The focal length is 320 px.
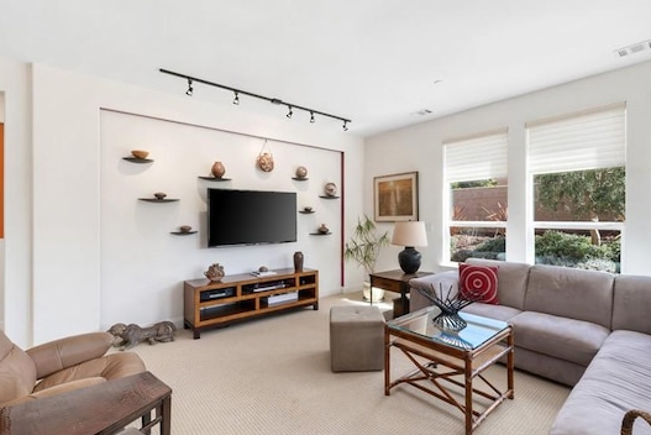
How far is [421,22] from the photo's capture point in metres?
2.25

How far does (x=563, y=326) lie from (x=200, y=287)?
331 centimetres

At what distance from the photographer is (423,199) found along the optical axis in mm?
4476

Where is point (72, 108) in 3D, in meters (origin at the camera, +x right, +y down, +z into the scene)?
(-2.34, -1.00, 3.08)

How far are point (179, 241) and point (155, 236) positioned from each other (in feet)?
0.84

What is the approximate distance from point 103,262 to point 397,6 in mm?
3461

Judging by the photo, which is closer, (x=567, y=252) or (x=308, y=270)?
(x=567, y=252)

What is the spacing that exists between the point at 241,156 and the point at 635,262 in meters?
4.27

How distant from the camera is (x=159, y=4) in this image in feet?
7.06

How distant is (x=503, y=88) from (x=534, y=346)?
2.54 m

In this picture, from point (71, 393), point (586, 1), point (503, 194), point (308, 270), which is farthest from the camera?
point (308, 270)

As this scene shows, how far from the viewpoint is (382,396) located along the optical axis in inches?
84.7

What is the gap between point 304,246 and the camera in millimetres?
4710

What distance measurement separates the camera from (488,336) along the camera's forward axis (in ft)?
6.58

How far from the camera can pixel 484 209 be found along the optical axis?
382cm

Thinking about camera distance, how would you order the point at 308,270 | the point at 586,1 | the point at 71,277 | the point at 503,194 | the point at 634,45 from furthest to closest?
1. the point at 308,270
2. the point at 503,194
3. the point at 71,277
4. the point at 634,45
5. the point at 586,1

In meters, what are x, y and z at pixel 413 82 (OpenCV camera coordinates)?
(0.89, -1.35, 3.19)

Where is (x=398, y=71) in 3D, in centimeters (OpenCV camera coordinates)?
(69, -136, 298)

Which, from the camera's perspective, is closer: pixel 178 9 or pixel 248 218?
pixel 178 9

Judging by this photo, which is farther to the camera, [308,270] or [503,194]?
[308,270]

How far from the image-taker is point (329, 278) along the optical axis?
498 cm

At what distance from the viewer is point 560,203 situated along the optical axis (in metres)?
3.20

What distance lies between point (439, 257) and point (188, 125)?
3562mm
